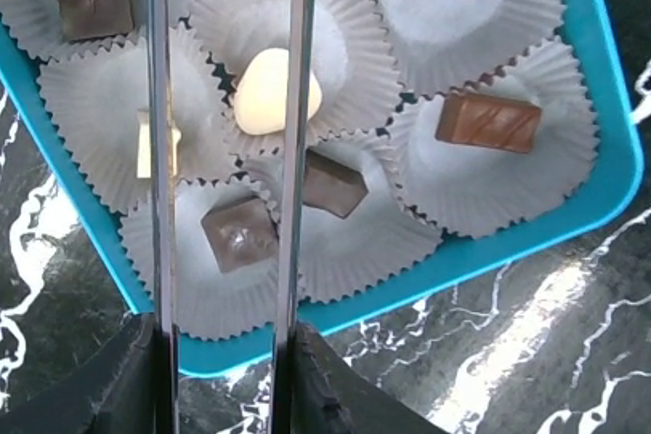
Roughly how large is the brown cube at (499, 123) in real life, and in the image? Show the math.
Actual span ~ 3.6 cm
Opposite edges: (442, 115), (535, 129)
Span in pixels = sqrt((535 - 442)**2 + (129 - 115)**2) = 94 px
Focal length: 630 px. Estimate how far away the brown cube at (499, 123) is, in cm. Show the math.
Depth = focal length * actual span / span in pixels = 630 * 3.6 / 94 = 24.1 cm
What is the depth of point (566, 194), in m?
0.241
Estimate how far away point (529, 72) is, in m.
0.240
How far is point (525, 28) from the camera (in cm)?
22.4
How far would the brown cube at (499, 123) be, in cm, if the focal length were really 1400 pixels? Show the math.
Depth = focal length * actual span / span in pixels = 1400 * 3.6 / 94 = 53.6 cm
